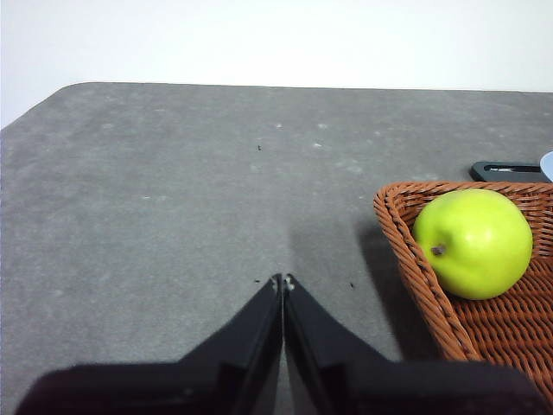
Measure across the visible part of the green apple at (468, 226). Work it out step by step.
Physical size: about 7.1 cm
Edges: (449, 192), (505, 290)
Size in the image = sqrt((505 - 449)^2 + (290 - 192)^2) = 113 px
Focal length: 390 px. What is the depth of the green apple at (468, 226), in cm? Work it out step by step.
Distance = focal length * physical size / size in the image = 390 * 7.1 / 113 = 24.5 cm
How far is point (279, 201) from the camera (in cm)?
40.5
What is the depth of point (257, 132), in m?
0.558
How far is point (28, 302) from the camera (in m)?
0.277
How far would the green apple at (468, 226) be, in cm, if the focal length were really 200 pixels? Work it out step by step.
Distance = focal length * physical size / size in the image = 200 * 7.1 / 113 = 12.6 cm
